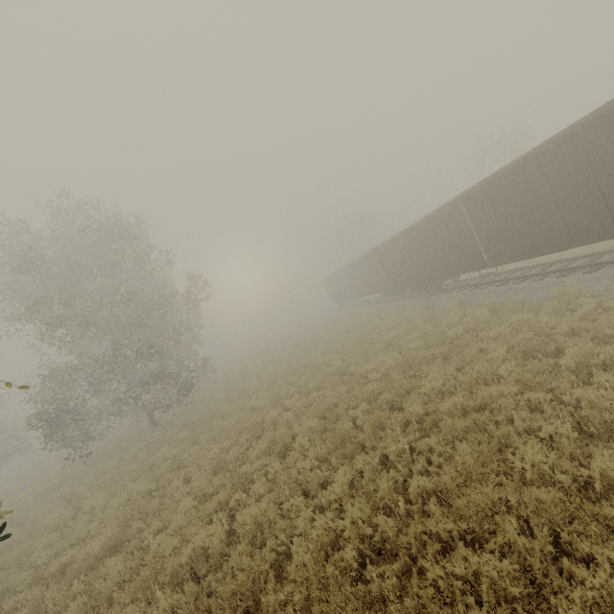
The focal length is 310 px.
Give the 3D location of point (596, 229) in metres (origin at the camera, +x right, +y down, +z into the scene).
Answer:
(9.37, -2.50, 9.95)

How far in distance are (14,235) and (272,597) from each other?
23.2 metres

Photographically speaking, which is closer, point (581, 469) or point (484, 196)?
point (581, 469)

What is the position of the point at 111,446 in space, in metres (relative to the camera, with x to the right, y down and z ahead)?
(-13.62, 9.74, 21.42)

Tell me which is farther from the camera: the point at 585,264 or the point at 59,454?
the point at 59,454

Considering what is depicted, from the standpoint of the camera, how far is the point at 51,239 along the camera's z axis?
20.3 meters

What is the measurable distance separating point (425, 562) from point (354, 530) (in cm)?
126

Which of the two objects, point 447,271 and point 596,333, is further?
point 447,271

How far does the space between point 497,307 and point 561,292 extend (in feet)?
8.40

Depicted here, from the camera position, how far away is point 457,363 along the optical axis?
33.1ft

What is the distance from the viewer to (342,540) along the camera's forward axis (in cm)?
499

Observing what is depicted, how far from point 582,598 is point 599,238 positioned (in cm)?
1091

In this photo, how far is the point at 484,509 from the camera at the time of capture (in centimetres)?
421

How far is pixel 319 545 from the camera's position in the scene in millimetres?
5238

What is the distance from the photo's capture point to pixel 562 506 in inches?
160

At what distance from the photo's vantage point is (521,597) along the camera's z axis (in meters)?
3.36

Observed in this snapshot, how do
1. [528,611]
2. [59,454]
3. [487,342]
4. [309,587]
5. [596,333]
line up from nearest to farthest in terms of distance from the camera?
1. [528,611]
2. [309,587]
3. [596,333]
4. [487,342]
5. [59,454]

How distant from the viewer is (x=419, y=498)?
5383 millimetres

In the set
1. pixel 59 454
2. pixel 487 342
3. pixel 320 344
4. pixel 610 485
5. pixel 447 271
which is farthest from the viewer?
pixel 59 454

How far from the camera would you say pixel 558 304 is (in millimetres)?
10078

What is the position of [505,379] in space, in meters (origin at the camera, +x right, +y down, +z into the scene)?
(4.85, 1.78, 7.52)

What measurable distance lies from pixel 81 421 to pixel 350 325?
19.0 metres
